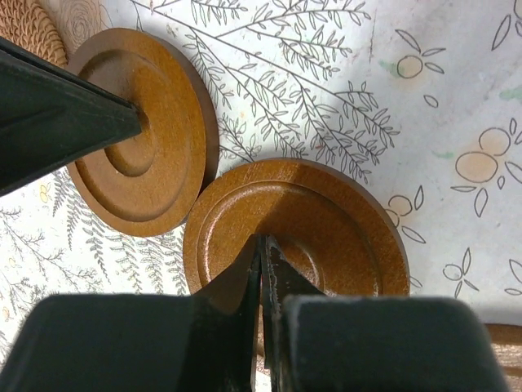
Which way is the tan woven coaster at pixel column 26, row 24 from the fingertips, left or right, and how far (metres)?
Best guess: 0.142 metres left.
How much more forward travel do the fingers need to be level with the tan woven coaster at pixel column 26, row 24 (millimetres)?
The tan woven coaster at pixel column 26, row 24: 120 millimetres.
